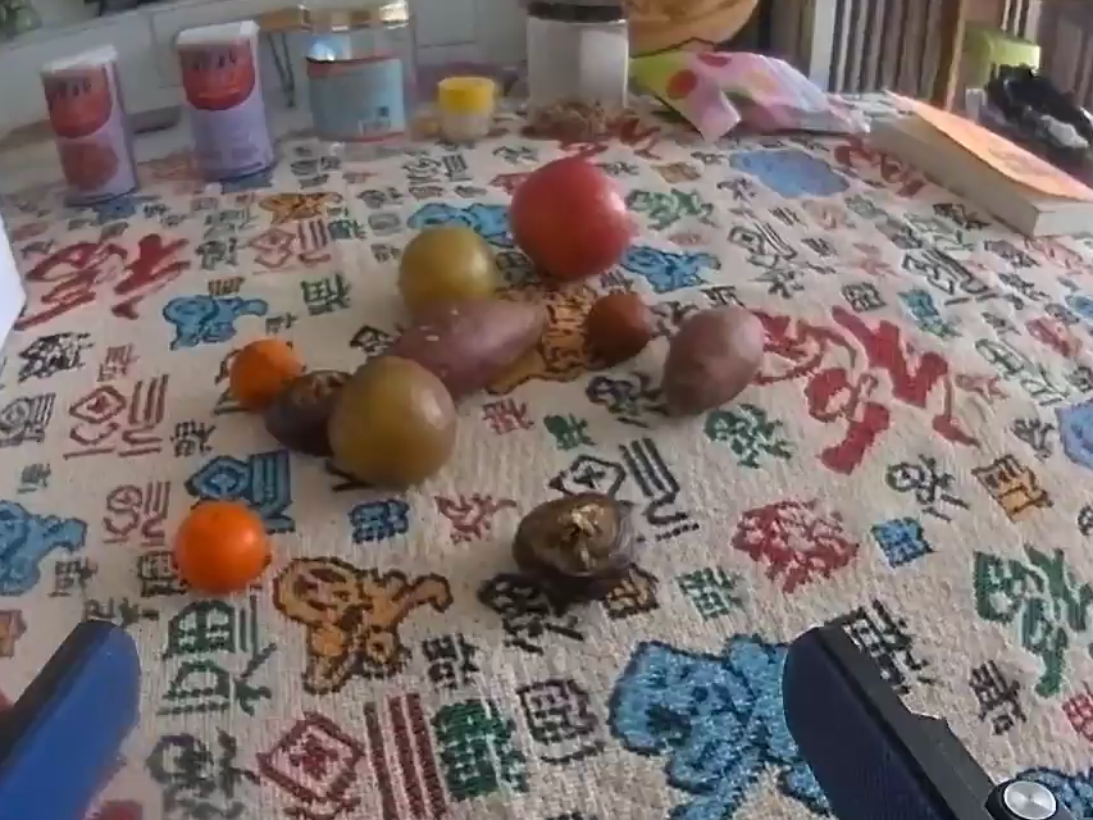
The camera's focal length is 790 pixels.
Vertical direction in the photo, the greenish-brown round fruit near (x=397, y=415) to the large red apple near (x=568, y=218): up.
the on-screen vertical direction for getting the dark wrinkled fruit near (x=575, y=542) to the large red apple is up
Distance to the camera of the dark wrinkled fruit near (x=575, y=542), compared with the large red apple: closer.
To reach the greenish-brown round fruit near (x=397, y=415), the large red apple would have to move horizontally in the image, toward the left.
To reach the dark wrinkled fruit near (x=575, y=542), the greenish-brown round fruit near (x=397, y=415) would have to move horizontally in the image, toward the right.
